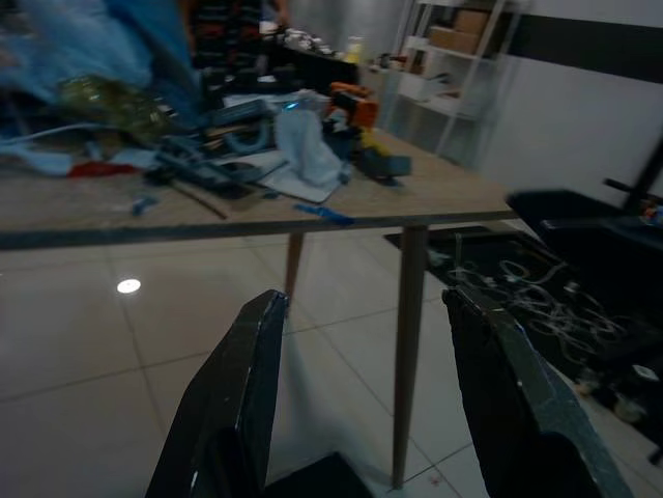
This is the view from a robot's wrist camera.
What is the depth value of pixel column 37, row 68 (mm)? 414 mm
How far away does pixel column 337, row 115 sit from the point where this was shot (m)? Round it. 0.59 m
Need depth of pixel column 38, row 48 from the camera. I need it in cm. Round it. 42 cm
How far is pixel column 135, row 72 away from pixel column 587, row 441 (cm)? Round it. 52 cm
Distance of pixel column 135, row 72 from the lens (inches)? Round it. 18 in
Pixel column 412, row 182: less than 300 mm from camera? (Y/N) N
